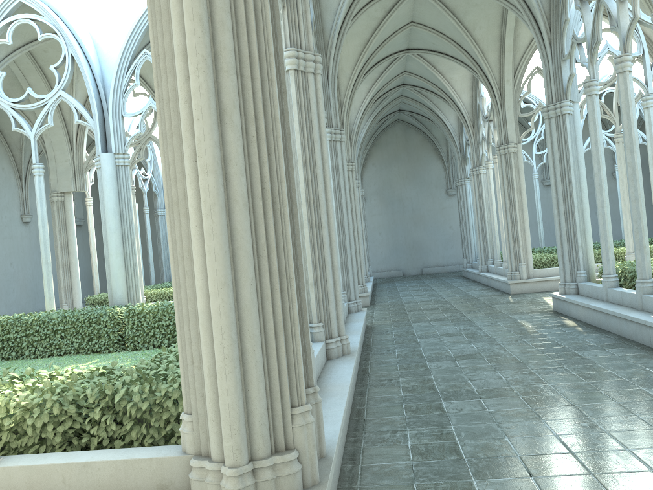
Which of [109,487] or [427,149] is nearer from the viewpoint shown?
[109,487]

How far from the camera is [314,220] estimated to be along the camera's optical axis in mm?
6871

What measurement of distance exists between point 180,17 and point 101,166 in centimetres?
959

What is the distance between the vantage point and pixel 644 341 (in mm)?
7655

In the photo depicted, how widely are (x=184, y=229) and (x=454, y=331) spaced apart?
788 centimetres

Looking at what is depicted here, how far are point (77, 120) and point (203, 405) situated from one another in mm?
10654

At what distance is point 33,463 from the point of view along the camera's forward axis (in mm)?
3319

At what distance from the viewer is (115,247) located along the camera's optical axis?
38.7ft

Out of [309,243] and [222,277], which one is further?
[309,243]

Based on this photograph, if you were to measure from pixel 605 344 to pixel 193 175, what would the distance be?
686 centimetres

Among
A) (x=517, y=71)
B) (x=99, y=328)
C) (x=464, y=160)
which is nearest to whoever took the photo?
(x=99, y=328)

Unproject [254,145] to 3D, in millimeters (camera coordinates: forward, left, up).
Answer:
(3136, 393, 545)

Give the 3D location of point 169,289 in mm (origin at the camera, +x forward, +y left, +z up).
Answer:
(17191, 4710, -1337)

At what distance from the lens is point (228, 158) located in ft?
9.99

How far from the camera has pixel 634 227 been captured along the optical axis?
27.3ft

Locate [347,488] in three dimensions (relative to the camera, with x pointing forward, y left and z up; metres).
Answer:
(3.97, -0.15, -1.68)

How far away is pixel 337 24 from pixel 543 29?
399cm

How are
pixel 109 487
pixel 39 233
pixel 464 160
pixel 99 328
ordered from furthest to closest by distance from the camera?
1. pixel 464 160
2. pixel 39 233
3. pixel 99 328
4. pixel 109 487

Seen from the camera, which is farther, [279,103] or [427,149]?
[427,149]

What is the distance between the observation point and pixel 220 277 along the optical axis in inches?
117

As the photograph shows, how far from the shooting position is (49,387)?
3.80m

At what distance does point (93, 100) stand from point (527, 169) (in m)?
21.8

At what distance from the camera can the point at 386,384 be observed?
679 centimetres
